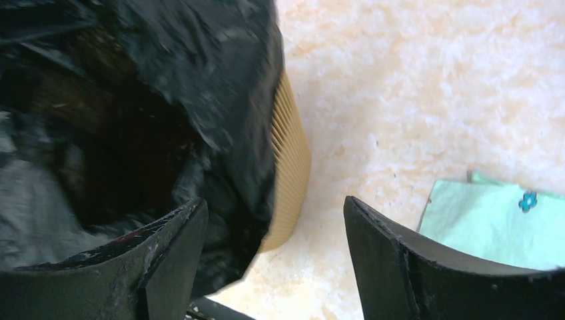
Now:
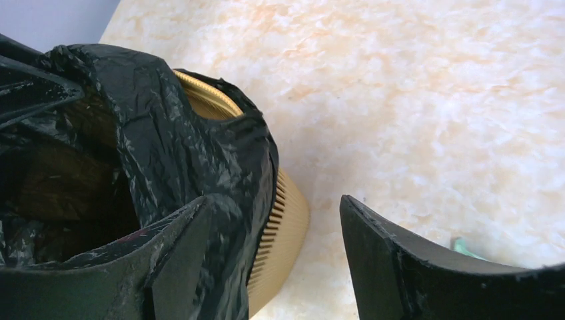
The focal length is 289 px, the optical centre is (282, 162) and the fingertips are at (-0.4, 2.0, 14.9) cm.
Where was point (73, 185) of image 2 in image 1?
[77, 117]
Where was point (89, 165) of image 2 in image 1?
[92, 95]
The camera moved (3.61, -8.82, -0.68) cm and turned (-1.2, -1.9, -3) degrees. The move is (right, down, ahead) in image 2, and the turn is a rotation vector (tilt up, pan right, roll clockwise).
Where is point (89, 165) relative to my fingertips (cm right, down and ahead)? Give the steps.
Match in image 1: (92, 95)
Lens distortion: small
Without the rotation = (92, 95) rotated by (1.2, 1.9, 3) degrees = (108, 81)
Disparity in y = 81 - 165 = -84 px
Pixels from centre = 81 - 162 = -81 px
Depth = (focal length × move down - pixels from centre × move ahead) / disparity = (289 × (-8.82) - (-81) × (-0.68)) / (-84) = (-2548.98 - 55.08) / (-84) = -2604.06 / (-84) = 31.0 cm
Right of the camera ≈ -20.9 cm
Down from the camera ≈ 0.4 cm
From the fingertips = (right, down, depth) - fingertips = (-20.9, 0.4, 31.0) - (-0.4, 2.0, 14.9) = (-20.5, -1.6, 16.1) cm
Between the fingers? no
